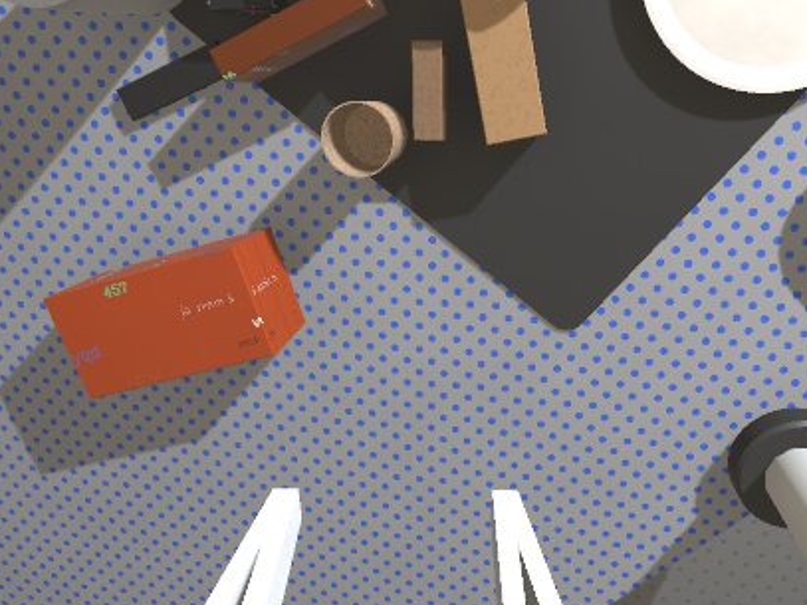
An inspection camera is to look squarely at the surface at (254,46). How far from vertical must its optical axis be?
0 deg
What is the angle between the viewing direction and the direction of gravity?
22 deg
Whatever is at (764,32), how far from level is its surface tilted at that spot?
0 deg
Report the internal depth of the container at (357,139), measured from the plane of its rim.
5 cm
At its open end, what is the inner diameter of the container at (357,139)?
4 cm
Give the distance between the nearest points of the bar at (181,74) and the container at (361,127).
8 cm
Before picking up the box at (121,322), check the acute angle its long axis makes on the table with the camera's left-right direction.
18 deg
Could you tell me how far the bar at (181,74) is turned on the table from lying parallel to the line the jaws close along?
24 deg
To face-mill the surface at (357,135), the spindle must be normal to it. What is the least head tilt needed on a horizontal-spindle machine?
89 deg
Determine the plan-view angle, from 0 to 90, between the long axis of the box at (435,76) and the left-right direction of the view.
89 deg
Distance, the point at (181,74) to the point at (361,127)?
13 cm
